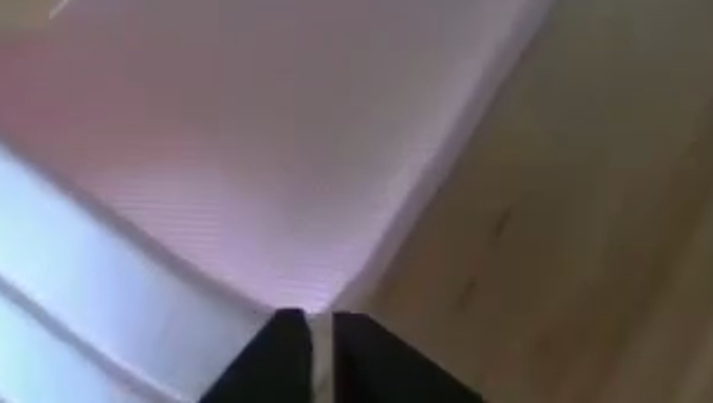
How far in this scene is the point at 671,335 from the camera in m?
0.169

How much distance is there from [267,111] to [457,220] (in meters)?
0.049

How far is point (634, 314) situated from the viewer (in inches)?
6.70

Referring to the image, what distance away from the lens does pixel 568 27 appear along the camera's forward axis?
0.174m

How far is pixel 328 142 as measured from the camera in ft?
0.548

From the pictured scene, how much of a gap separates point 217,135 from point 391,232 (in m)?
0.043

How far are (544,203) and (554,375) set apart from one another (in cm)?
3.7

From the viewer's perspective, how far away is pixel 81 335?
13.4cm

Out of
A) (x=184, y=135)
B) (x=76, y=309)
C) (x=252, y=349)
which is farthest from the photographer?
(x=184, y=135)

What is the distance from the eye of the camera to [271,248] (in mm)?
160

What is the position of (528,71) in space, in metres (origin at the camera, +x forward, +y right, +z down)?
(0.174, 0.037, -0.028)

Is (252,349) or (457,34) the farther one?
(457,34)

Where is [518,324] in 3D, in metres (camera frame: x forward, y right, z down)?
(0.173, 0.035, 0.027)

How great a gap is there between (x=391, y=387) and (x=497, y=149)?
104 mm

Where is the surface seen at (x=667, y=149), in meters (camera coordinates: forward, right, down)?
(0.170, 0.065, -0.011)

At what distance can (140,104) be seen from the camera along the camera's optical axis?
0.162 meters

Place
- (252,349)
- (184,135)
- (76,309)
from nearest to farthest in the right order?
(252,349)
(76,309)
(184,135)

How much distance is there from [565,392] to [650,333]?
0.022 m

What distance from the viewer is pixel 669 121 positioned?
0.171 metres

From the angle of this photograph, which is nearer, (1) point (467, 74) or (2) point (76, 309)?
(2) point (76, 309)

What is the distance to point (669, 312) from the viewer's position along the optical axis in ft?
0.556

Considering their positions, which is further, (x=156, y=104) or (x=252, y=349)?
(x=156, y=104)

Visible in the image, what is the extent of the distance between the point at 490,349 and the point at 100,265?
0.088 meters
